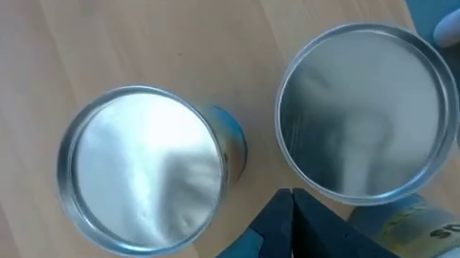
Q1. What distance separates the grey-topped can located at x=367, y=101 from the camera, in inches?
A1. 4.6 inches, roughly.

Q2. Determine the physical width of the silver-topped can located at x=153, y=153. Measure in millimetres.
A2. Roughly 68 millimetres.

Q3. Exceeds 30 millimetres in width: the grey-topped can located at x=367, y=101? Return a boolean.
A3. true

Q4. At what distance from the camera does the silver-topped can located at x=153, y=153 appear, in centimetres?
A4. I'd estimate 12.3 centimetres.

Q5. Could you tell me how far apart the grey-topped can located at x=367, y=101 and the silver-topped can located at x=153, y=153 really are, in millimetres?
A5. Roughly 86 millimetres.

